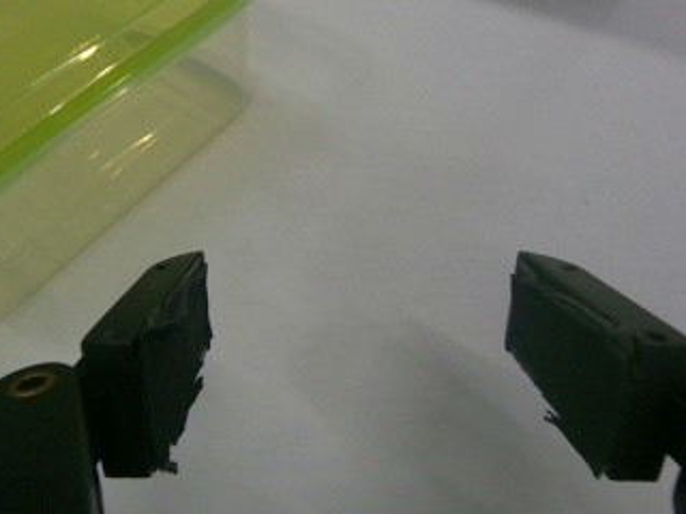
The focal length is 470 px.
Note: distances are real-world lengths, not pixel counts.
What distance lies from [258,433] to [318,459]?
1.7cm

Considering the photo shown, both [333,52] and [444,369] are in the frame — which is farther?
[333,52]

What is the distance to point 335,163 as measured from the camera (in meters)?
0.168

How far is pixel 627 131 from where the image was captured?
0.561 feet

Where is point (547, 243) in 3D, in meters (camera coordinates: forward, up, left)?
(0.151, 0.004, -0.064)

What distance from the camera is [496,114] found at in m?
0.177

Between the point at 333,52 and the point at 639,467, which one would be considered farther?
the point at 333,52

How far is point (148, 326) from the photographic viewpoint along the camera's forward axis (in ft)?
0.217

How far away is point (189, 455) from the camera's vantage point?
0.122 meters

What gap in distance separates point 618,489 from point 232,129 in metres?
0.164

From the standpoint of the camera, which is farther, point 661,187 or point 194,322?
point 661,187

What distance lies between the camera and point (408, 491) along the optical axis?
11.8cm

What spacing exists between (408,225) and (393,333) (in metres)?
0.037

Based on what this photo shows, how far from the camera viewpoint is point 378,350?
0.444ft

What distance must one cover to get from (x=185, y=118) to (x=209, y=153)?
2.1cm

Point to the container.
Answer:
(26, 138)

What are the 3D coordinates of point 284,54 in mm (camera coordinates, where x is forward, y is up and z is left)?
(198, 87, 25)

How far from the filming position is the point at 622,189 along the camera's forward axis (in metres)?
0.160
